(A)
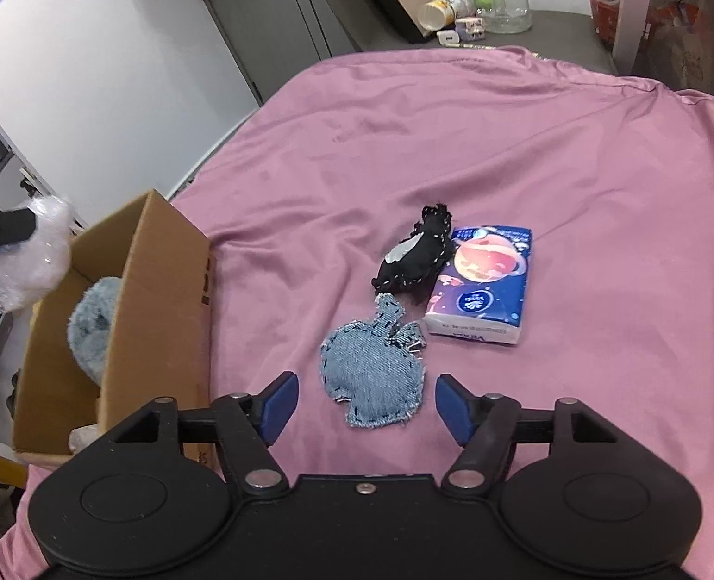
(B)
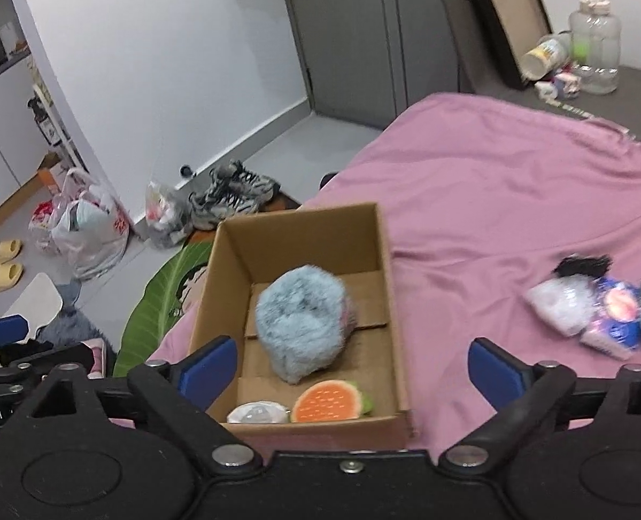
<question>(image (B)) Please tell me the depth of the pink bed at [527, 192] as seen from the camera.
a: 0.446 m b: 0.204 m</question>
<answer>a</answer>
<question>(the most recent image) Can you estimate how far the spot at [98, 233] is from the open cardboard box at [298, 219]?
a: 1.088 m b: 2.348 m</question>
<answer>a</answer>
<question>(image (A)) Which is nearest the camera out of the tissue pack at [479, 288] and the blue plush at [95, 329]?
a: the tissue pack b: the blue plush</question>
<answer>a</answer>
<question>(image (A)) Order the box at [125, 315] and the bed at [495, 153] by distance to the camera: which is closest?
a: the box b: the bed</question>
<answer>a</answer>
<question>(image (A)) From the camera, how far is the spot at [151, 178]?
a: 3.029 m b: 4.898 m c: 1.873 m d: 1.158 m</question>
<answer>d</answer>
